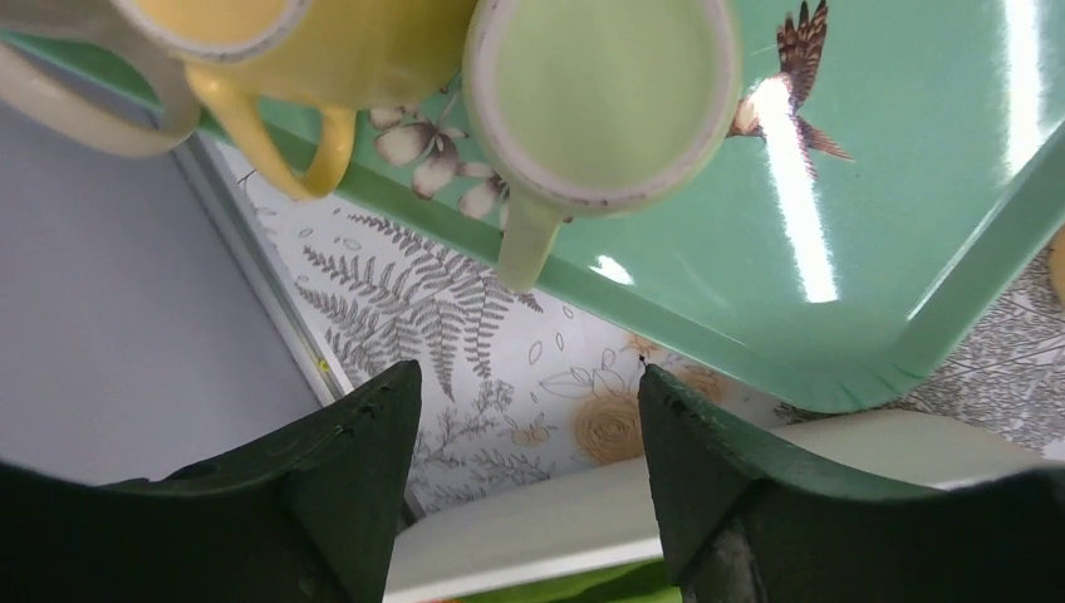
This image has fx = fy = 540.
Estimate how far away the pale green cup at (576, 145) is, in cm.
12.1
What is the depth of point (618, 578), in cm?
21.8
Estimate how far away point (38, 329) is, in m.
0.205
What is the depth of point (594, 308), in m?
0.231
